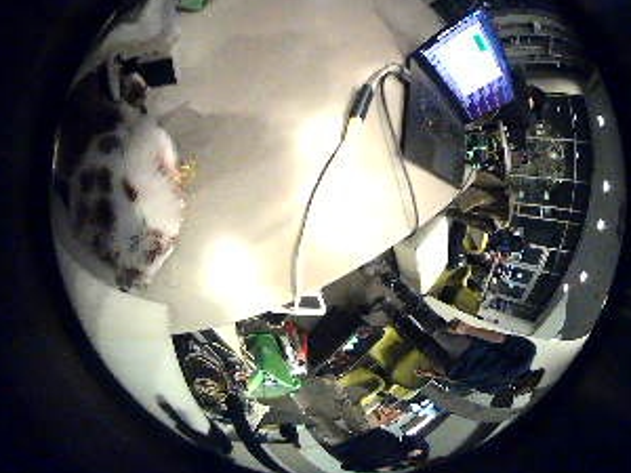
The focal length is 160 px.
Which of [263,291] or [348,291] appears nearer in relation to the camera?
[263,291]

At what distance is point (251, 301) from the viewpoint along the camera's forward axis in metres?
0.20

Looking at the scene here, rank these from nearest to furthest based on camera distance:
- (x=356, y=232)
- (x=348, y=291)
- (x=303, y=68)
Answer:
(x=303, y=68)
(x=356, y=232)
(x=348, y=291)

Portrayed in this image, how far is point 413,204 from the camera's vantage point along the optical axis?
11.07 inches

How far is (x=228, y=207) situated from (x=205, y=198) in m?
0.03

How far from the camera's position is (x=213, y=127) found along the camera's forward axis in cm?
12.2

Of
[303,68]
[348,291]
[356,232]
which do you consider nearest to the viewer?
[303,68]

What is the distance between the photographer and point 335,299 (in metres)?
1.19

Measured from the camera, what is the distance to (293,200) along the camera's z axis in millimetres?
184

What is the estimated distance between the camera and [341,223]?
8.71 inches

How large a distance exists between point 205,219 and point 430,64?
509 millimetres

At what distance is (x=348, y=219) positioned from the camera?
0.735 ft

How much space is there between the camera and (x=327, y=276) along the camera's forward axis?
239mm

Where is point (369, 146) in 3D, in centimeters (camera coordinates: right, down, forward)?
(8.0, -13.3, 20.0)

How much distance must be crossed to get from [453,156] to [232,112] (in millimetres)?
507

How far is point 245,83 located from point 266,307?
0.28 metres

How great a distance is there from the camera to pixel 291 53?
110 mm

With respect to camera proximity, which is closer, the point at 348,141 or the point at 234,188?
the point at 234,188

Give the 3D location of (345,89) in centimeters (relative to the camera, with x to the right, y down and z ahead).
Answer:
(3.8, -20.4, 15.5)

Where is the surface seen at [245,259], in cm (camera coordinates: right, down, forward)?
(-8.3, 3.0, 18.4)

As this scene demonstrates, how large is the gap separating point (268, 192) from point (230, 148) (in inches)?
2.50

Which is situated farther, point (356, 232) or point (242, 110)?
point (356, 232)

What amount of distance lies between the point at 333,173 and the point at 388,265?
1.35m
